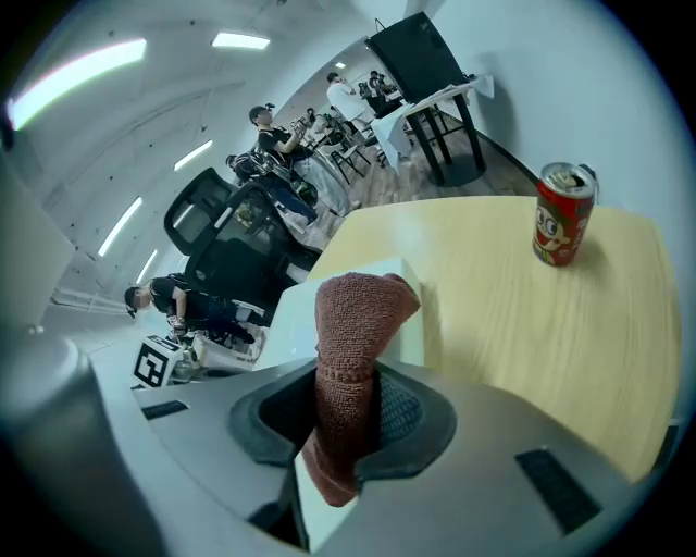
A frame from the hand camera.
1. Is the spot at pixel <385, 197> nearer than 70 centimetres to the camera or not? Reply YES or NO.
NO.
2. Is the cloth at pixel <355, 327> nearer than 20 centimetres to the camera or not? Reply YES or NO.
YES.
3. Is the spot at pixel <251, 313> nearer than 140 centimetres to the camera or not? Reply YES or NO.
YES.
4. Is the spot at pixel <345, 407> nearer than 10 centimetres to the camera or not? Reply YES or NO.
YES.
